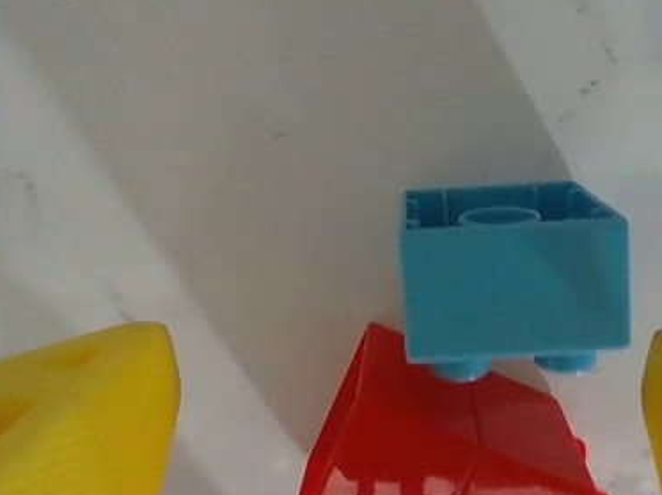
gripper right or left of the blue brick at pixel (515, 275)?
Left.
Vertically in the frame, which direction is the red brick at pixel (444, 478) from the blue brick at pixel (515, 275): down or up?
Down.
